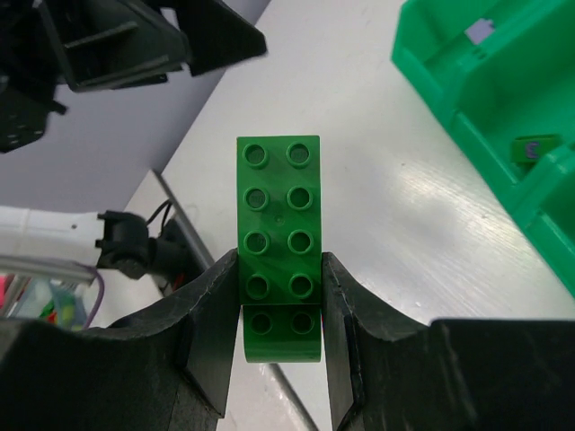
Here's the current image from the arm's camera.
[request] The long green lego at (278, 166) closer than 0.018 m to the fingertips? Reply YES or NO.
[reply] NO
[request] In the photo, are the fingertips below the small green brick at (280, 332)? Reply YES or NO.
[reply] NO
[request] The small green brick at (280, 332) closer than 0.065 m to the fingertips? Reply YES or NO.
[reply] YES
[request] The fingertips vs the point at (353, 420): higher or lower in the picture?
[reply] higher
